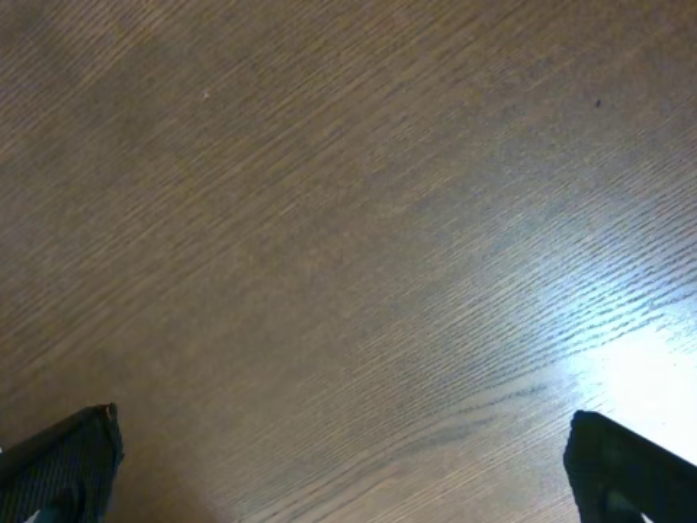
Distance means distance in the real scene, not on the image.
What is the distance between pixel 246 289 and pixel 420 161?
0.110 m

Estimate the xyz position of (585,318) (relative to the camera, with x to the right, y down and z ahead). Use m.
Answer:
(0.126, 0.030, 0.252)

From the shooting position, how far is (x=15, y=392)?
0.261 m

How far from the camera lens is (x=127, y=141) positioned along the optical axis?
0.743 ft

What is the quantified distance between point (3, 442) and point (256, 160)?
0.732ft

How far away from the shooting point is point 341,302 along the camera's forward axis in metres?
0.249

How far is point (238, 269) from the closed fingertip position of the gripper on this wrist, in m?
0.161

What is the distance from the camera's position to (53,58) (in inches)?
8.52

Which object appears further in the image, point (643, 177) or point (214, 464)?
point (214, 464)

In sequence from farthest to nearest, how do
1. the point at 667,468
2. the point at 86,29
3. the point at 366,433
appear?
the point at 366,433 → the point at 86,29 → the point at 667,468

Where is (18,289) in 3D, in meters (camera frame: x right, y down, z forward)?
(-0.176, 0.015, 0.246)

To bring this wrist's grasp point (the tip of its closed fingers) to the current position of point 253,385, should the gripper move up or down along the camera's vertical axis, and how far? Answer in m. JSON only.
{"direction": "down", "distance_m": 0.035}

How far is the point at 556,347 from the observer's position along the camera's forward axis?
0.256 meters

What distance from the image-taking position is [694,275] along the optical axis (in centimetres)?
24.6

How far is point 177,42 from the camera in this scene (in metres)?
0.215

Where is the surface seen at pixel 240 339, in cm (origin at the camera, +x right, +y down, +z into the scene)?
(-5.9, 4.2, 25.4)

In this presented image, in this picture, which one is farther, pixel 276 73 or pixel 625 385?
pixel 625 385

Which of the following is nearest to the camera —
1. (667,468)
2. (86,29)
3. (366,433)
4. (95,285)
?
(667,468)

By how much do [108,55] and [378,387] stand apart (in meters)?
0.215

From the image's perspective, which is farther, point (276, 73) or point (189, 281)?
point (189, 281)

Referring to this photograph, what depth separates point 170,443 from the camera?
0.270 meters

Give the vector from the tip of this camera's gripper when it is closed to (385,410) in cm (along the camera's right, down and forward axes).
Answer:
(2.3, 4.9, 17.1)

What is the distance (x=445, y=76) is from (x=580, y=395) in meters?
0.187

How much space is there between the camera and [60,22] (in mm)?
213

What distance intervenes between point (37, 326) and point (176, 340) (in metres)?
0.076

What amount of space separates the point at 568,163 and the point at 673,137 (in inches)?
1.99

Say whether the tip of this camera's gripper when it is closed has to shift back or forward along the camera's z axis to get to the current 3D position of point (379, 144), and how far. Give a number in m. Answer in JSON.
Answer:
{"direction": "forward", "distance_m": 0.133}
